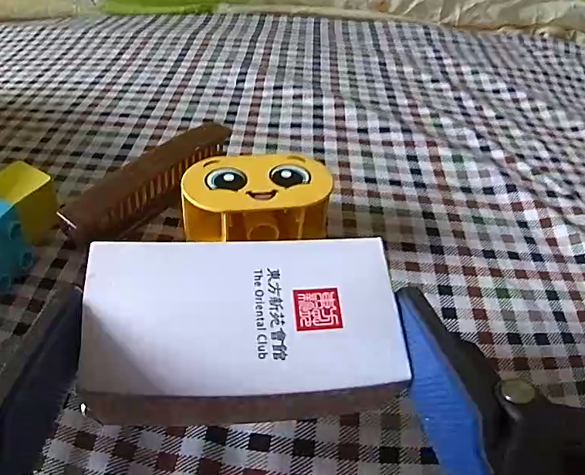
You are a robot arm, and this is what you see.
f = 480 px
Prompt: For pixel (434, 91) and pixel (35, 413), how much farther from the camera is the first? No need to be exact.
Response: 27 cm

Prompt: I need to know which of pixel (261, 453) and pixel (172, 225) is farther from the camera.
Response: Pixel (172, 225)

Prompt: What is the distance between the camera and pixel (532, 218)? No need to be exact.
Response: 23 cm

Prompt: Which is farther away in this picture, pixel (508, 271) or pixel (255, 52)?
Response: Pixel (255, 52)

